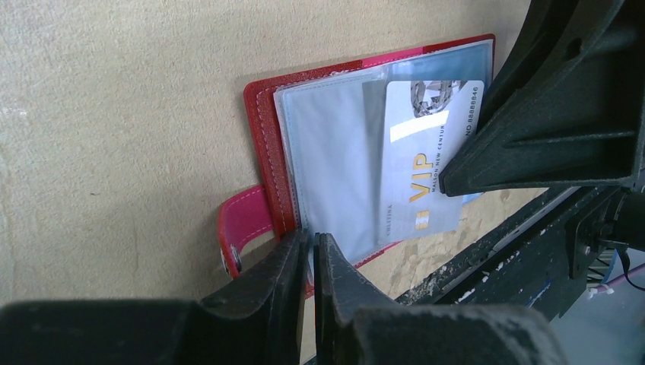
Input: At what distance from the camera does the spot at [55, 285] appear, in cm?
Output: It's roughly 10.5 centimetres from the lens.
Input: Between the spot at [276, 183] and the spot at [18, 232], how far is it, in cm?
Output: Around 8.3 centimetres.
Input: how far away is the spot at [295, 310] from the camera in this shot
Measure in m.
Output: 0.106 metres or so.
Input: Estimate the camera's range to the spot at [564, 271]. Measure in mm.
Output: It's roughly 340 millimetres from the lens.
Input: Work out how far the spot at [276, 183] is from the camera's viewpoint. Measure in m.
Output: Close to 0.135 metres.
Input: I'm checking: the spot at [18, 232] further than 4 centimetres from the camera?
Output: Yes
